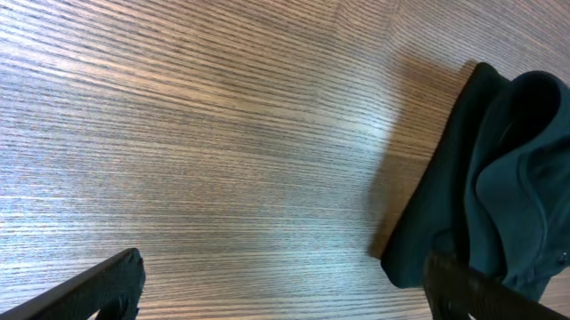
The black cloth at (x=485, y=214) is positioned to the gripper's right.
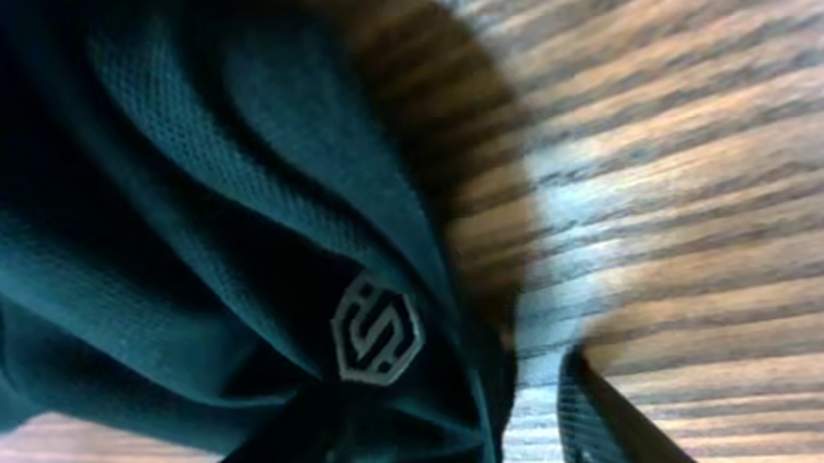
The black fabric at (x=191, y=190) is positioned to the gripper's left.
